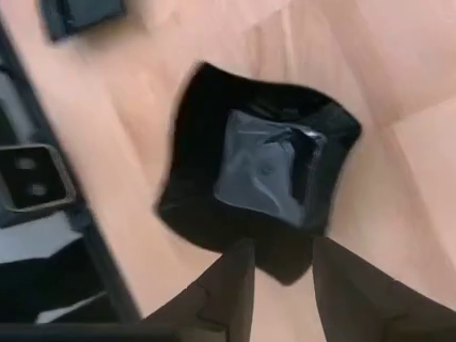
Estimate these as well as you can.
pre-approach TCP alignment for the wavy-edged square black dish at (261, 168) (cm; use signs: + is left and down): (+0.7, -1.0)
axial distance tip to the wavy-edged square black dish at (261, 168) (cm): 5.6
